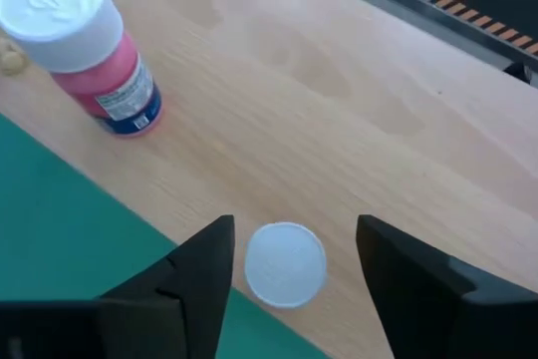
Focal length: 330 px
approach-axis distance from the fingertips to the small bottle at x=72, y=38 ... 2.8 cm.
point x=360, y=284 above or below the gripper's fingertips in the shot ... Below.
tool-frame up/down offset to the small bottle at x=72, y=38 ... Up by 6.2 cm.
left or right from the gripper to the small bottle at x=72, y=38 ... Left.
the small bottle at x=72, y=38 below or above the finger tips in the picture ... Above.
